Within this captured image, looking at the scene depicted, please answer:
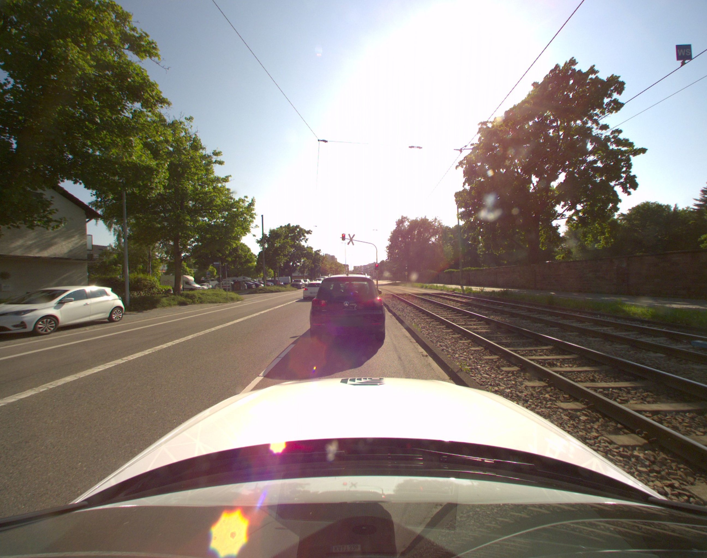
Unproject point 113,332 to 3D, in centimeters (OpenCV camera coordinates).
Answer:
(-796, 178, 859)

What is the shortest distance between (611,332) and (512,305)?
6802 millimetres

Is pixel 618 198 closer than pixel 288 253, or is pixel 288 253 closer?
pixel 618 198

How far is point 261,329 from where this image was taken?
8056mm

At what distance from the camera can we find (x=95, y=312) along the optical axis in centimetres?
1043

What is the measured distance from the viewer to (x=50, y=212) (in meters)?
11.0

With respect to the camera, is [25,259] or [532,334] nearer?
[532,334]

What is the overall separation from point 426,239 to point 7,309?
68815 mm

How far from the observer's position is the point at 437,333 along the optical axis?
7130mm

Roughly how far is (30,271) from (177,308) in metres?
8.87

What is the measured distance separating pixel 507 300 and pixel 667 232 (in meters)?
67.3

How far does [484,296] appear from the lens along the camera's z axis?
17477 mm

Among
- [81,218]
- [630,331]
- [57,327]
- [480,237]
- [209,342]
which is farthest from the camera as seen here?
[480,237]

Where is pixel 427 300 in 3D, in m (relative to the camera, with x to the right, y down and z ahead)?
(4.38, 1.47, 16.69)

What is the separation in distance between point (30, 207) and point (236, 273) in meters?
68.8

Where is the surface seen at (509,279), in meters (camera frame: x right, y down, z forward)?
(14.33, 0.20, 25.15)

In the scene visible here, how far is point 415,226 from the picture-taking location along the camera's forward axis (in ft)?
225

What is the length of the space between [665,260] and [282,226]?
47380 millimetres

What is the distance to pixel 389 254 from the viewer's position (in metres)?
77.4

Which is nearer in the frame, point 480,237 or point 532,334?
point 532,334

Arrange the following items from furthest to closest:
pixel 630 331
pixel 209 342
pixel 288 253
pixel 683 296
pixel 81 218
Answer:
1. pixel 288 253
2. pixel 81 218
3. pixel 683 296
4. pixel 630 331
5. pixel 209 342

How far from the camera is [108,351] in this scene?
5847mm

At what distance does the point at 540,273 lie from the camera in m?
20.7
